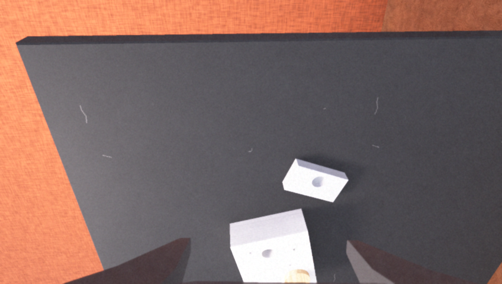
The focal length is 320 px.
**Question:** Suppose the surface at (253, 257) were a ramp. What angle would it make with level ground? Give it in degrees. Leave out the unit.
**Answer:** 0

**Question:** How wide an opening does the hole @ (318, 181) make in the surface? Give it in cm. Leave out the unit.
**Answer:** 2.1

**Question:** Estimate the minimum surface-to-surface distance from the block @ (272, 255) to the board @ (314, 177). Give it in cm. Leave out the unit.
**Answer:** 4.1

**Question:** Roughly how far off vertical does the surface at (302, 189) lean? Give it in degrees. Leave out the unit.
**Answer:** 90

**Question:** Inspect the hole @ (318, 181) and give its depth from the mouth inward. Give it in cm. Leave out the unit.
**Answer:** 1.0

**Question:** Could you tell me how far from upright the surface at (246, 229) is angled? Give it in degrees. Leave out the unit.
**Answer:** 0

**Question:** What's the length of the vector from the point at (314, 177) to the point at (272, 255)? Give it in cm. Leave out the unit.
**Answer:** 14.6

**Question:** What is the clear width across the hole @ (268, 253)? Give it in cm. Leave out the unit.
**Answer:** 2.2

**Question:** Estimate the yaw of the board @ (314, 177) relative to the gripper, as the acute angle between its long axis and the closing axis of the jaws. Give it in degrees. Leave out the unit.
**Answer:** 21

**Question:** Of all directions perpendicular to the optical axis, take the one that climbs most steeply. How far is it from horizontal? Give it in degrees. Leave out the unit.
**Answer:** 33

